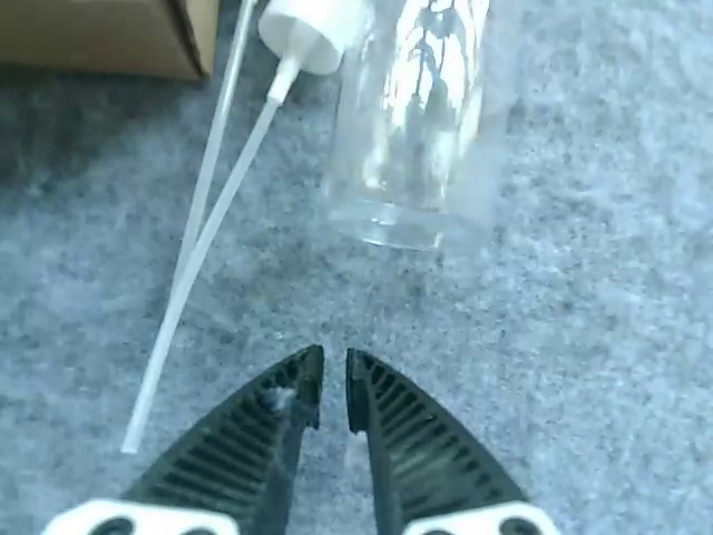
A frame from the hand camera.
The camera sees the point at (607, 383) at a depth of 13.9 cm.
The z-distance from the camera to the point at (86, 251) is 13.2 cm.
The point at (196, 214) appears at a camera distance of 13.5 cm.
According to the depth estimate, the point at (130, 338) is 13.0 cm from the camera.
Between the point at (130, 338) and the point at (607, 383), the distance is 12.8 cm.
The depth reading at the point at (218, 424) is 9.5 cm.
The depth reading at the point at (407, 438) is 9.2 cm.
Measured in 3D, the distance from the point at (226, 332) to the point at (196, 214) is 3.3 cm.
